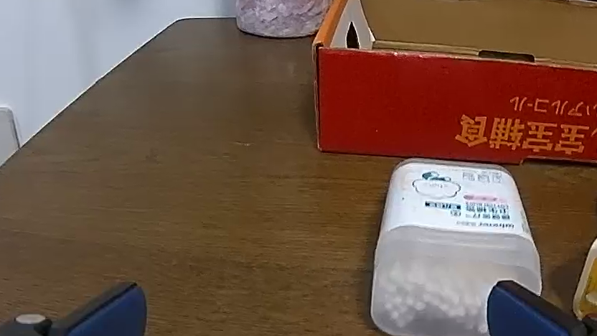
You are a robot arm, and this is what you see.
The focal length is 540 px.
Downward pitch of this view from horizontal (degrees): 31
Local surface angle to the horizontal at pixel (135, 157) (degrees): 0
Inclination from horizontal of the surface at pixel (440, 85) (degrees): 87
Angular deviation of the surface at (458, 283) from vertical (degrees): 31
